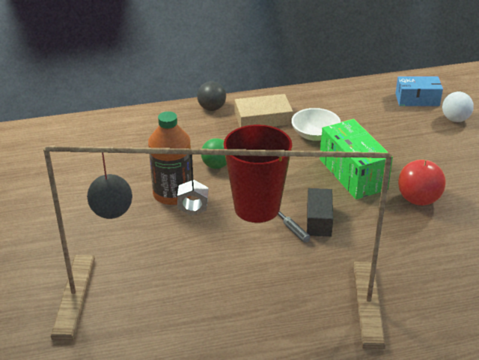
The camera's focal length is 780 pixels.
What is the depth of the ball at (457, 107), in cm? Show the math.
Physical span ~ 5.5 cm
Endpoints: (442, 107), (473, 107)
Span in pixels = 473 - 442 = 31 px
Depth = focal length * physical span / span in pixels = 780 * 5.5 / 31 = 138.4 cm
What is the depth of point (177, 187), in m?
1.274
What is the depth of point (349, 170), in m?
1.297
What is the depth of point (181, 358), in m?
1.040
